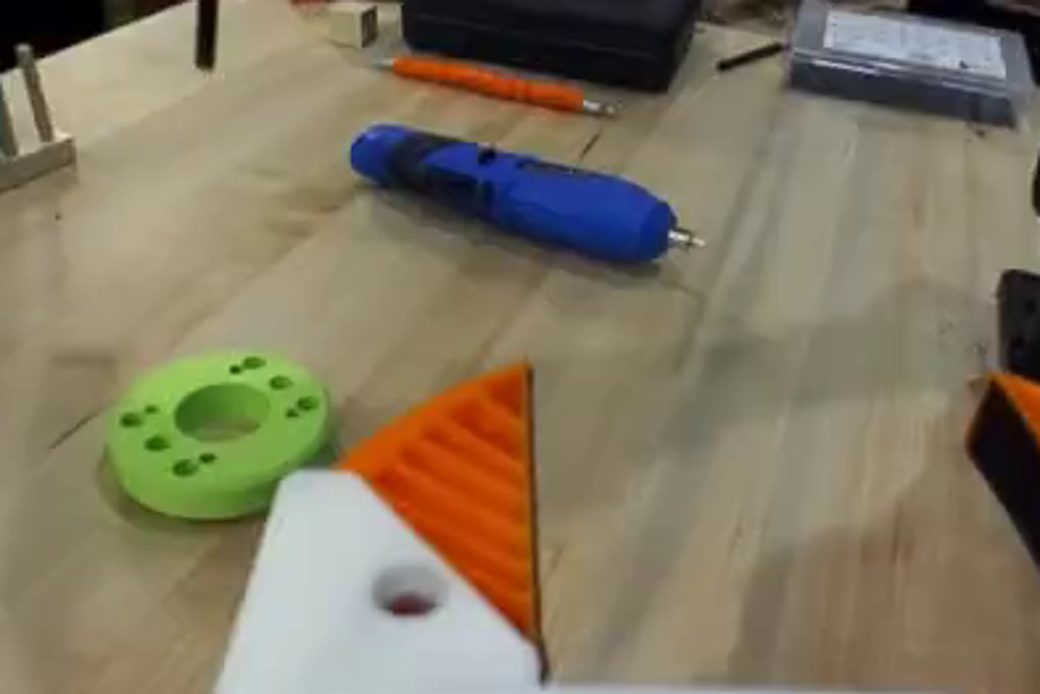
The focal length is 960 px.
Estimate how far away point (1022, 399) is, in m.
0.172
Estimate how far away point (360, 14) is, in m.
0.817
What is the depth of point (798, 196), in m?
0.650
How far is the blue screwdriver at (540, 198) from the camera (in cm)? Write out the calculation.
Actual size ≈ 22.1 cm
Opposite edges: (351, 146), (694, 242)
Size in the image = √((694 - 351)² + (242 - 146)²) = 356 px
Depth = focal length × actual size / size in the image = 960 × 22.1 / 356 = 59.6 cm
